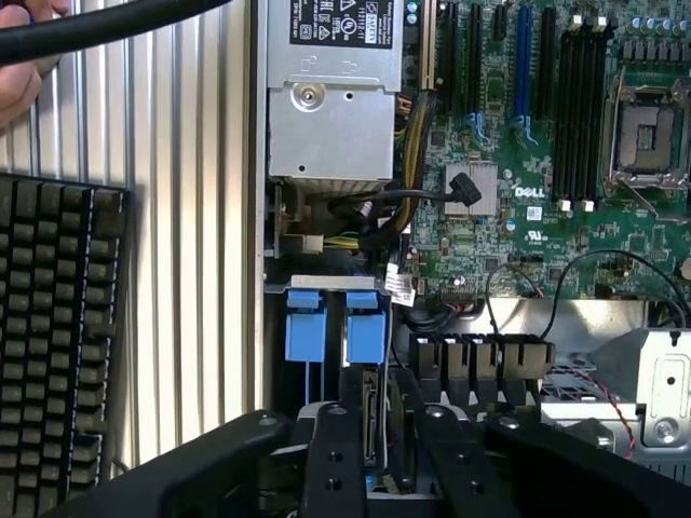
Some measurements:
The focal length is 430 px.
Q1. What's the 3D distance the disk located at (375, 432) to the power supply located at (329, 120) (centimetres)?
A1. roughly 17.5 cm

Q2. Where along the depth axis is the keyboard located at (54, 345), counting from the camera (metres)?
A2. roughly 0.352 m

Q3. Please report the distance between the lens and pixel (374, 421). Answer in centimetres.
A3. roughly 24.4 cm

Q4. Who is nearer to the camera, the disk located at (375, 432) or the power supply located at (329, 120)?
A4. the power supply

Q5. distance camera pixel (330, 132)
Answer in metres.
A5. roughly 0.212 m

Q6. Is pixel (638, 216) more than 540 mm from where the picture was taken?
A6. nope

